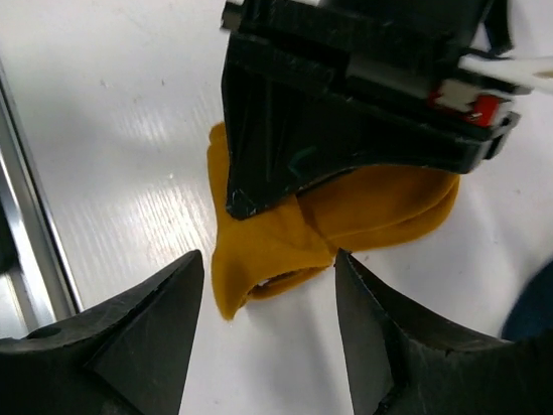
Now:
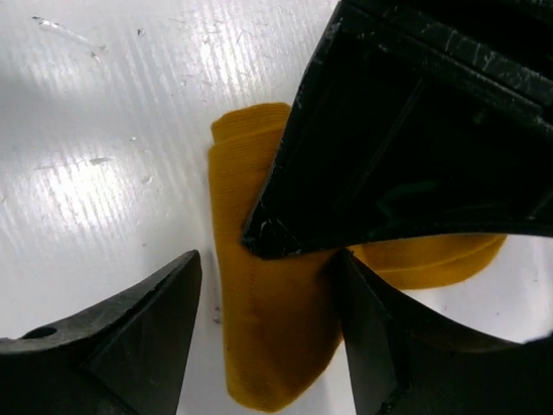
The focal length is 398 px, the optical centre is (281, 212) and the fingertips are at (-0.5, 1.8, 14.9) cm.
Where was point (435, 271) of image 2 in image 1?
[391, 231]
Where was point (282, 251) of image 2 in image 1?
[246, 212]
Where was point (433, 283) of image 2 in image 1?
[391, 241]
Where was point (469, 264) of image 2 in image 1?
[419, 224]
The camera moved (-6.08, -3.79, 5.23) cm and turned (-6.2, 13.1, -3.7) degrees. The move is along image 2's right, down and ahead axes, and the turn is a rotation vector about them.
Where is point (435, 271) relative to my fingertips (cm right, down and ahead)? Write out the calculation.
Match in image 1: (391, 231)
Lens distortion: small
Without the rotation = (391, 231) rotated by (6.2, -13.1, 3.7) degrees = (297, 192)
Shift in x = 297 - 435 = -138 px
Pixels from centre = 297 - 281 = 16 px
Depth = (focal length × move right - pixels from centre × move ahead) / shift = (398 × (-6.08) - 16 × 5.23) / (-138) = (-2419.84 - 83.68) / (-138) = -2503.52 / (-138) = 18.1 cm
Right of the camera = (x - centre x) × depth / focal length = (435 - 281) × 18.1 / 398 = 7.0 cm
Down from the camera = (y - centre y) × depth / focal length = (271 - 212) × 18.1 / 398 = 2.7 cm
From the fingertips = (right, down, depth) - fingertips = (7.0, 2.7, 18.1) - (-0.5, 1.8, 14.9) = (7.5, 0.9, 3.2) cm
If I closed now, would that point be between the fingertips? no
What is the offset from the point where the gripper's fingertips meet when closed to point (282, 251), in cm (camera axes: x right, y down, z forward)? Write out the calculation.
Match in image 1: (246, 212)
Lens distortion: small
Without the rotation = (246, 212) rotated by (6.2, -13.1, 3.7) degrees = (152, 162)
Shift in x = 152 - 282 = -130 px
Pixels from centre = 152 - 281 = -129 px
Depth = (focal length × move right - pixels from centre × move ahead) / shift = (398 × (-6.08) - (-129) × 5.23) / (-130) = (-2419.84 - (-674.67)) / (-130) = -1745.17 / (-130) = 13.4 cm
Right of the camera = (x - centre x) × depth / focal length = (282 - 281) × 13.4 / 398 = 0.0 cm
Down from the camera = (y - centre y) × depth / focal length = (251 - 212) × 13.4 / 398 = 1.3 cm
From the fingertips = (right, down, depth) - fingertips = (0.0, 1.3, 13.4) - (-0.5, 1.8, 14.9) = (0.5, -0.5, -1.5) cm
If I closed now, would that point be between the fingertips? maybe
